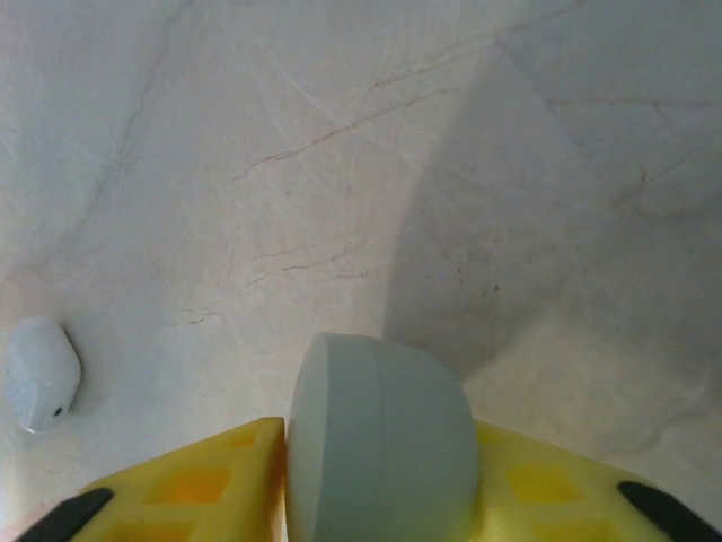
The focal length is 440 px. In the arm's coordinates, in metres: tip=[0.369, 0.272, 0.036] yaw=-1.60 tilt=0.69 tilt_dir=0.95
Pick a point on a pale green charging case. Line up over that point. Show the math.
Pale green charging case: pixel (378, 440)
Where the gripper would land: (362, 439)
Error right in the picture ≈ 0.016 m
Error up in the picture ≈ 0.011 m
Picture right, in the arm's axes = (cos(yaw), sin(yaw)) = (cos(-1.60), sin(-1.60)) = (-0.029, -1.000)
Picture up, in the arm's axes = (-sin(yaw), cos(yaw)) = (1.000, -0.029)
Move = error right × picture right + error up × picture up = 0.016 × (-0.029, -1.000) + 0.011 × (1.000, -0.029) = (0.011, -0.016) m
Target = tip + move = (0.369, 0.272) + (0.011, -0.016) = (0.380, 0.256) m
Distance to move = √(0.011² + (-0.016)²) = 0.019 m
Lined up before moving (within 0.02 m)? 0.019 < 0.02, so yes
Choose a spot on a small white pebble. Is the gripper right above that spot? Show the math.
Small white pebble: pixel (38, 372)
Where the gripper would land: (362, 439)
Error right in the picture ≈ -0.191 m
Error up in the picture ≈ -0.023 m, after correcting for the viewing angle (in raw pixels, the point is above the landing spot)
Picture right, in the arm's axes = (cos(yaw), sin(yaw)) = (cos(-1.60), sin(-1.60)) = (-0.029, -1.000)
Picture up, in the arm's axes = (-sin(yaw), cos(yaw)) = (1.000, -0.029)
Move = error right × picture right + error up × picture up = -0.191 × (-0.029, -1.000) + (-0.023) × (1.000, -0.029) = (-0.017, 0.192) m
Target = tip + move = (0.369, 0.272) + (-0.017, 0.192) = (0.352, 0.464) m
Distance to move = √((-0.017)² + 0.192²) = 0.193 m
Lined up (within 0.02 m)? 0.193 ≥ 0.02, so no
